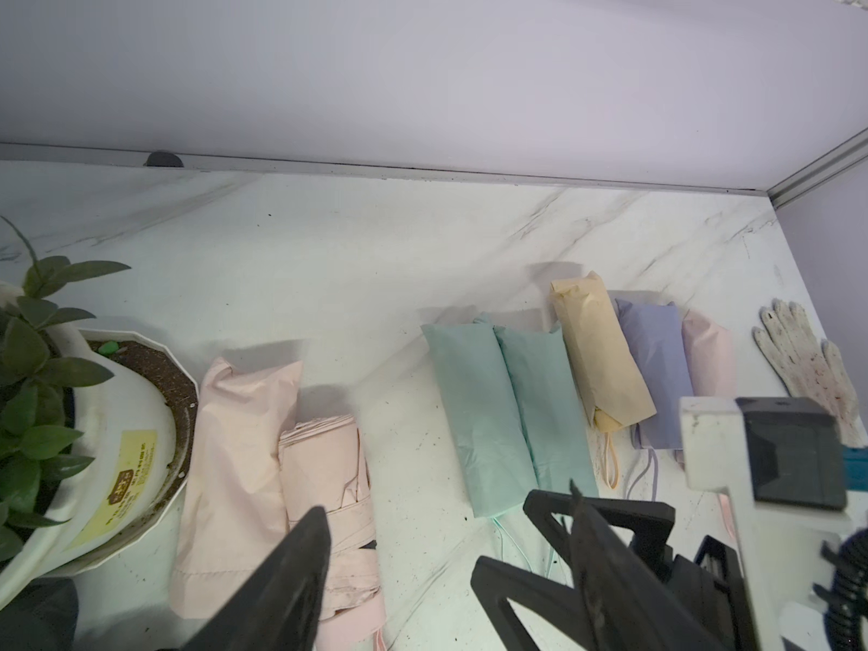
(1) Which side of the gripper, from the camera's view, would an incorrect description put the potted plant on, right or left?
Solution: Right
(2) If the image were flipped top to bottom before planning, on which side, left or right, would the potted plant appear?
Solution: Left
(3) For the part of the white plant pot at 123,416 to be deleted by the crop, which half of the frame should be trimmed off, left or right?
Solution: Left
